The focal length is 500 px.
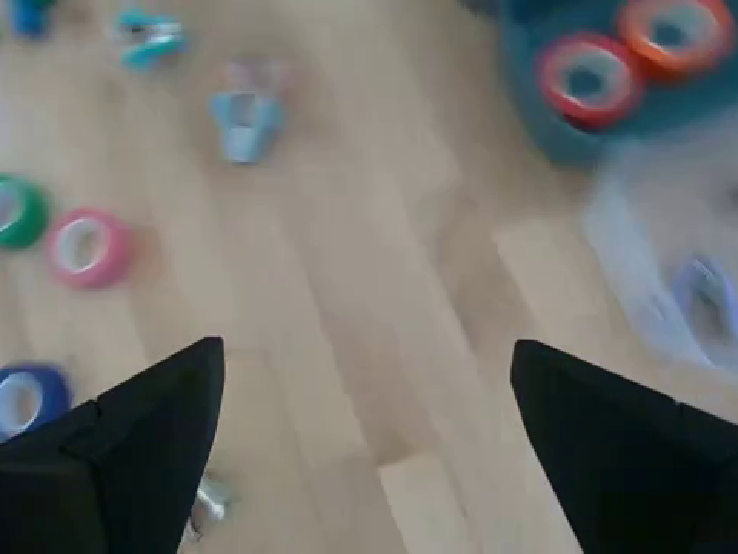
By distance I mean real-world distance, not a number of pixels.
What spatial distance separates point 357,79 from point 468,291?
0.189 meters

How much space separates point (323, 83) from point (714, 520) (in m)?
0.392

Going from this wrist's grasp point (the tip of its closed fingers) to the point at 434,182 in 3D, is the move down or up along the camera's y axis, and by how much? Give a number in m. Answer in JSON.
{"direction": "up", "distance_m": 0.089}

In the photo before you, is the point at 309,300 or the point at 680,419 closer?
the point at 680,419

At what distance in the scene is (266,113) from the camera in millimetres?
381

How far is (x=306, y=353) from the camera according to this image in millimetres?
369

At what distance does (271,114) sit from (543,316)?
0.825 feet

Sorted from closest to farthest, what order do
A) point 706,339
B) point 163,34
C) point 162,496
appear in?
point 162,496 < point 706,339 < point 163,34

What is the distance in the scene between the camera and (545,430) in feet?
0.318

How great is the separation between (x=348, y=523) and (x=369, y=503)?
2.1 centimetres

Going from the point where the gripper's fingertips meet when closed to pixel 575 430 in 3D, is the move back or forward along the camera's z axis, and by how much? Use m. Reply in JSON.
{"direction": "back", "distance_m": 0.022}

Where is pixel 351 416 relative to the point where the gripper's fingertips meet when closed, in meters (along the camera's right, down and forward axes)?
(-0.014, 0.082, 0.249)

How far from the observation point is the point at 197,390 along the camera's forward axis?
0.086 m

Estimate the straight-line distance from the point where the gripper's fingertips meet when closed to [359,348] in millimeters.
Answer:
259

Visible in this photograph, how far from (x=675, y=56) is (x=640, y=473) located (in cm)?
36.6

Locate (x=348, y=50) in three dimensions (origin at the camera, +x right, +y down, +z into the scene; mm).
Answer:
(-18, -183, 403)

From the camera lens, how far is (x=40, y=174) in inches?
16.27

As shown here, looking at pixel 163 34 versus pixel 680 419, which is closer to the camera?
pixel 680 419

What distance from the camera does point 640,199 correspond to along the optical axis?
0.363m

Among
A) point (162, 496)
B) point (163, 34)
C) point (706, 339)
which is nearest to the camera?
point (162, 496)

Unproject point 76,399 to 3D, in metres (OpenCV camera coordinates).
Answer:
(-0.235, 0.098, 0.380)

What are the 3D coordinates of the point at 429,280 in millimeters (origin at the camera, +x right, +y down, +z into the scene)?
(43, 3, 369)

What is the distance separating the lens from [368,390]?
361 mm

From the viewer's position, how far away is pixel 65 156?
0.413m

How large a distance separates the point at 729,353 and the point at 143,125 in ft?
1.531

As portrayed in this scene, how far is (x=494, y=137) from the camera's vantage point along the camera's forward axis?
380 millimetres

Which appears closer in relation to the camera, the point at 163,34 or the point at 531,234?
the point at 531,234
